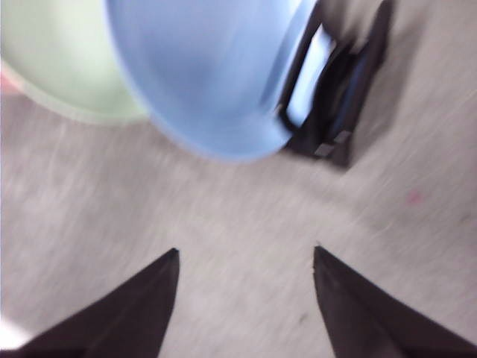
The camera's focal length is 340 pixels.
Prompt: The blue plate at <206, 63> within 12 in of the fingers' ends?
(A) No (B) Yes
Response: (B)

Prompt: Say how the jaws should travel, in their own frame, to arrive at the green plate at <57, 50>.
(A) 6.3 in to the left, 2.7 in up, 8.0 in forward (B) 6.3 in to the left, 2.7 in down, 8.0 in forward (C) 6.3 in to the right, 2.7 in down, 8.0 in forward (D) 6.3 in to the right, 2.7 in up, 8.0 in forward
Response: (A)

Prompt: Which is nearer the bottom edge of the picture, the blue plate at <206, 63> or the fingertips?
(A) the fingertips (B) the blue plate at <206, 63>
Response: (A)

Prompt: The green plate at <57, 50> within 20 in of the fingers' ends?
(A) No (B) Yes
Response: (B)

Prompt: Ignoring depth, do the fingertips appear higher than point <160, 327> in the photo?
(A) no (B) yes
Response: (B)

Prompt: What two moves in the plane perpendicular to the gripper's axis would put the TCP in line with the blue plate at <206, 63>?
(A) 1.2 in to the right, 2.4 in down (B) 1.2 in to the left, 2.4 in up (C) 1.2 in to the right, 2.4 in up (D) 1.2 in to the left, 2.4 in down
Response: (B)

